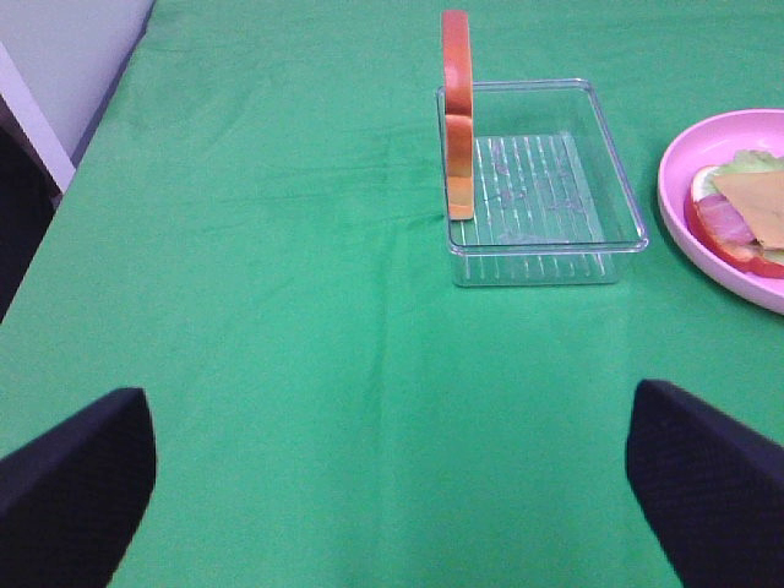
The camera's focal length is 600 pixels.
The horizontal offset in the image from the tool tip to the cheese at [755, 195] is 10.7 inches right.
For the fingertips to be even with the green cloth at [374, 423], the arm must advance 8.7 inches.
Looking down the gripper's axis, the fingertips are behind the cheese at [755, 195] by 13.0 inches.
